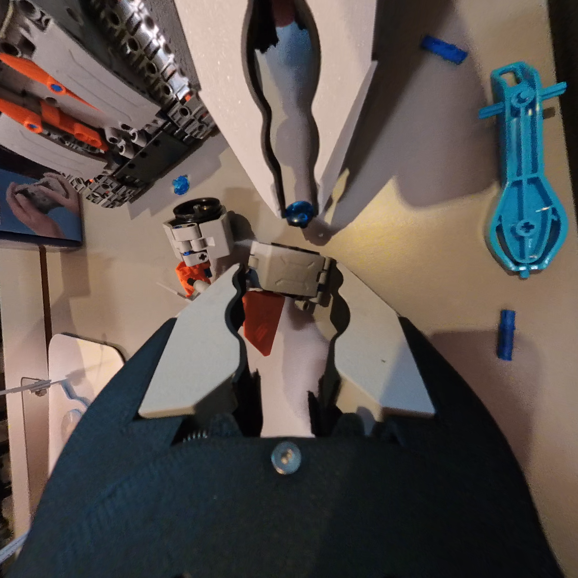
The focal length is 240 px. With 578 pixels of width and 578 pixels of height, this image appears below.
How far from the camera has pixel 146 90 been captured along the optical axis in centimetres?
15.4

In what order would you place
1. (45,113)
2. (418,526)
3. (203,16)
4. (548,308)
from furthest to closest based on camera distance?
(45,113), (548,308), (203,16), (418,526)

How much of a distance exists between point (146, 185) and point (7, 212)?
0.13 m

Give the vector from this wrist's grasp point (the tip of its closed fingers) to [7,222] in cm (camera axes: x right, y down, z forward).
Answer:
(-26.8, -4.8, 7.9)

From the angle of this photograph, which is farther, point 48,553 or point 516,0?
point 516,0

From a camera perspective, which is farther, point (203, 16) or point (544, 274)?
point (544, 274)

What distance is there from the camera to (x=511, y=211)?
11.2cm

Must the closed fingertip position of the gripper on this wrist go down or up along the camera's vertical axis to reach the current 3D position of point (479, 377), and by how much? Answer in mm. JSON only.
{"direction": "down", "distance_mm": 61}

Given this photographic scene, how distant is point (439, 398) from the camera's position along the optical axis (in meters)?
0.06

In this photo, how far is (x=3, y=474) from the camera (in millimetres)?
1737

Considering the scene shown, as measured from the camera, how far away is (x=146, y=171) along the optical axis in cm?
20.3

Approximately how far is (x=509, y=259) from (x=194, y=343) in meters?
0.14

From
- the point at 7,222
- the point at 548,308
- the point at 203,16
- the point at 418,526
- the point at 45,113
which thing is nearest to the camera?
the point at 418,526

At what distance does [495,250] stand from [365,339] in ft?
0.28

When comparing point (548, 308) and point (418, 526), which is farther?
point (548, 308)

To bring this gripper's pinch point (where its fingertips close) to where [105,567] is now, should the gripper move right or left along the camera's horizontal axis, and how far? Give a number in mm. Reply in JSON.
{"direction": "left", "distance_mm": 28}

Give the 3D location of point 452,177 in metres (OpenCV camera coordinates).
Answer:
(0.085, -0.058, 0.127)

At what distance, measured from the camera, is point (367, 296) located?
10.3 cm

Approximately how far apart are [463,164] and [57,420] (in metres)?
0.49

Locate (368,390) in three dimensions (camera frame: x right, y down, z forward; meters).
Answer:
(0.022, 0.027, 0.066)

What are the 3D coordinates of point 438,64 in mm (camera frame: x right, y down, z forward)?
(79, -118, 128)

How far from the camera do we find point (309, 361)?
6.48 inches

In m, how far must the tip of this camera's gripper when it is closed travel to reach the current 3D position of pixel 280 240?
0.03

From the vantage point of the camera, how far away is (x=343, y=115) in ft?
0.32

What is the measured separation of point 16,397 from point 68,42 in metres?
0.51

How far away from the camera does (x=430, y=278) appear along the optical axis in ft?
0.43

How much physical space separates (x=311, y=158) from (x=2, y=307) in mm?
568
